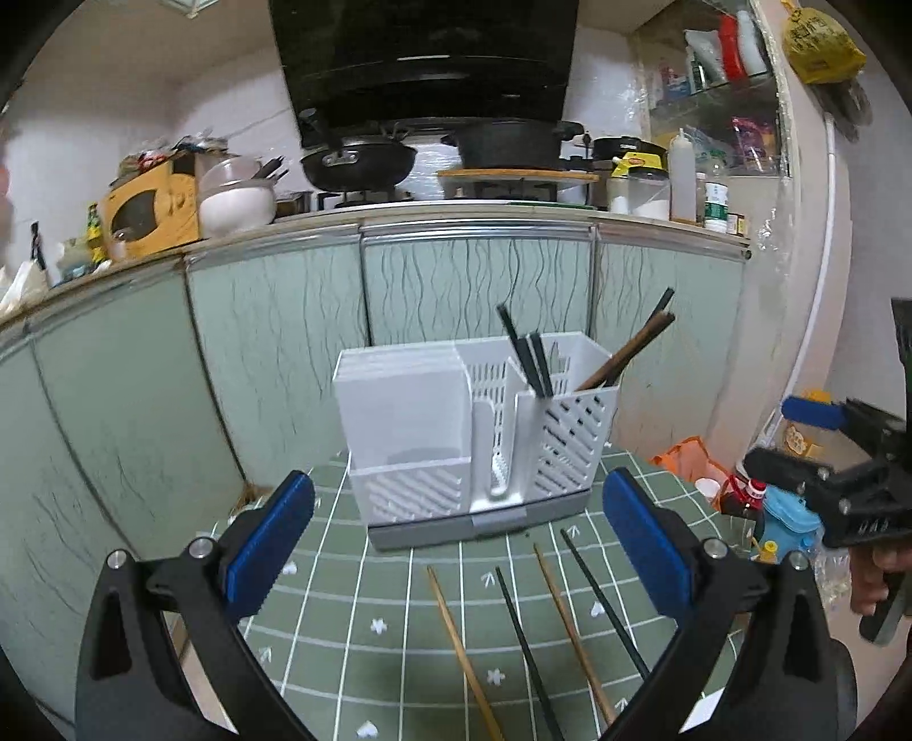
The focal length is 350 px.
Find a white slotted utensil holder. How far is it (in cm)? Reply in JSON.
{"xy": [533, 448], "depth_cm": 29.9}
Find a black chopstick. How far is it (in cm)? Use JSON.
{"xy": [524, 644], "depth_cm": 22.2}
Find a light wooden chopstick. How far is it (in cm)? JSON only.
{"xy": [448, 621], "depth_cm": 24.6}
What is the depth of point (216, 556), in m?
0.061
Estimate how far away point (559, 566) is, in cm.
29.7
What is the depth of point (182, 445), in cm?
61.5
